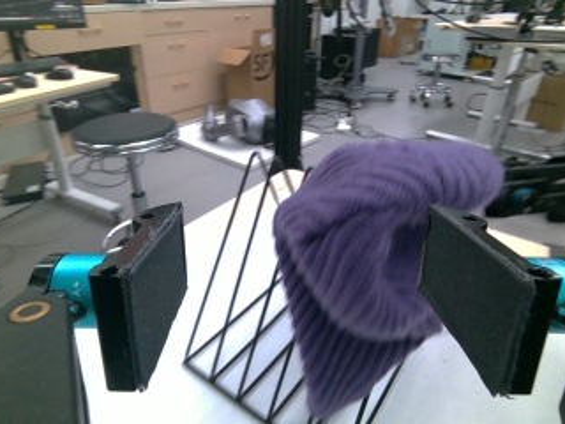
[INFO] depth difference (the rack near <246, 327> farther than point <117, 386>): 31 centimetres.
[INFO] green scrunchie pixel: Can't see any green scrunchie.
[INFO] beanie in view: True.
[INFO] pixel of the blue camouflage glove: Not visible.
